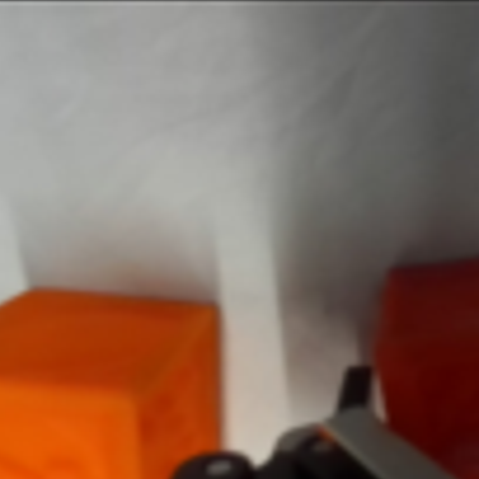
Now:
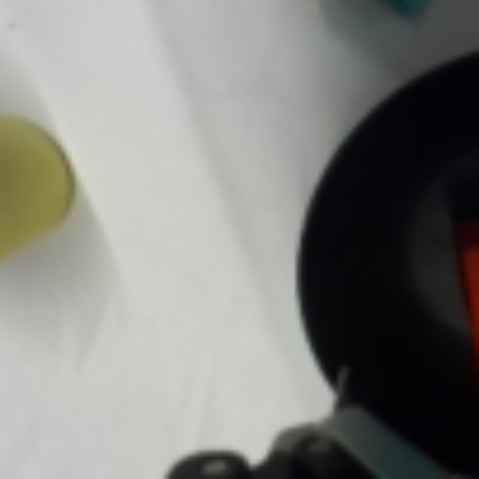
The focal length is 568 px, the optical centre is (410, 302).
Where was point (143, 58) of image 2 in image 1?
out of view
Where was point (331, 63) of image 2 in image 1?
out of view
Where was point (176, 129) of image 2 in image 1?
out of view
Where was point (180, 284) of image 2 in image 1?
out of view
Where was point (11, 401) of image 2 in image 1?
out of view
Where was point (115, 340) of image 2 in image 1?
out of view
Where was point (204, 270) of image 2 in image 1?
out of view
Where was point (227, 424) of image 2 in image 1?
out of view
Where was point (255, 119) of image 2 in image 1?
out of view
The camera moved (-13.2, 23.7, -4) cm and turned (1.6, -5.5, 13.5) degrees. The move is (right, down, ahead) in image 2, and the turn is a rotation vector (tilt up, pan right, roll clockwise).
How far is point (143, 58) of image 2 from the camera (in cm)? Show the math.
In image 1: out of view, so can't triangulate
Depth ≈ 24.9 cm
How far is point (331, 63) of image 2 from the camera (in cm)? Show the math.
In image 1: out of view, so can't triangulate
Depth ≈ 24.6 cm
